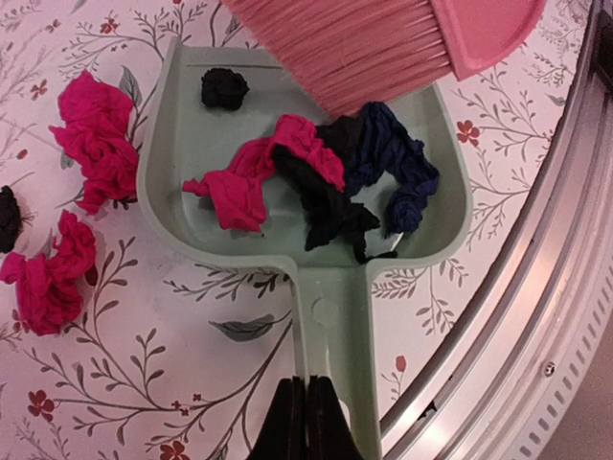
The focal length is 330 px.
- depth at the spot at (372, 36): 0.104 metres.
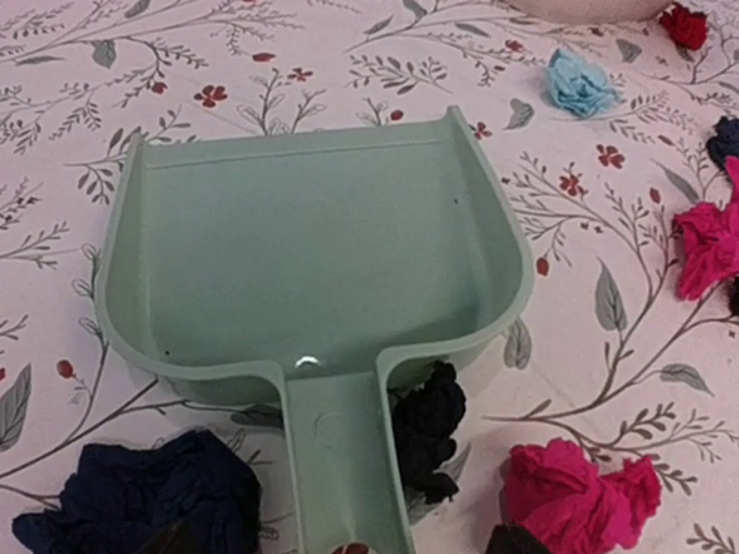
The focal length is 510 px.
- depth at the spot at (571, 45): 0.279 metres.
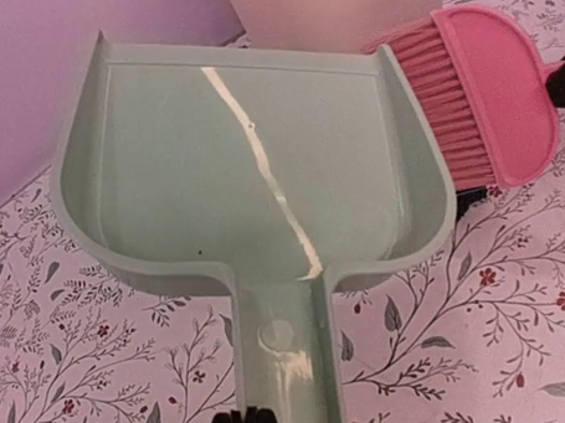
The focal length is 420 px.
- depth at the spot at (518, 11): 0.497 metres.
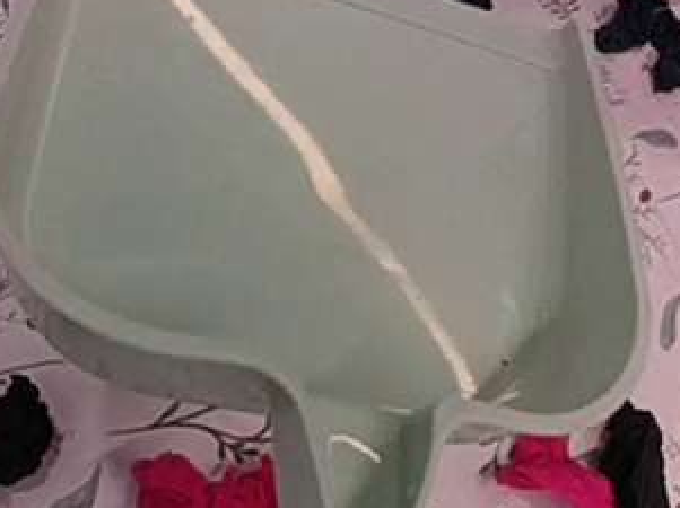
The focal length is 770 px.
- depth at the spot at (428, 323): 0.164 metres.
